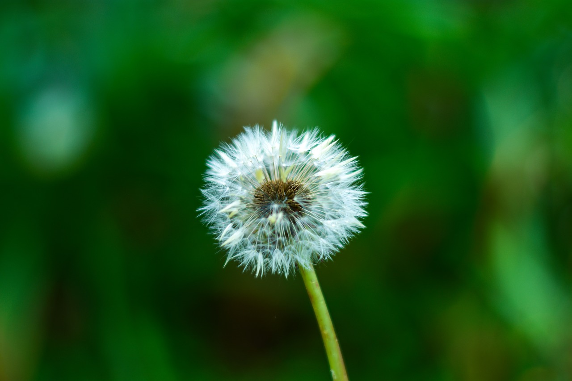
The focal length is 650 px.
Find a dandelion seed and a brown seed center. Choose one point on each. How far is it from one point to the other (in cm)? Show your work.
Dandelion seed: at (282, 198), depth ≈ 17.0 cm
Brown seed center: at (281, 198), depth ≈ 17.0 cm
Difference across the image ≈ 0.0 cm
Depth difference = 17.0 − 17.0 = 0.0 cm
Straight-line distance = √(difference across the image² + depth difference²) = √(0.0² + 0.0²) = 0.0 cm
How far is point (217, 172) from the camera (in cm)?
18.9
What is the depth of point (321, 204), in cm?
18.1
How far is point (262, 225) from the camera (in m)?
0.168
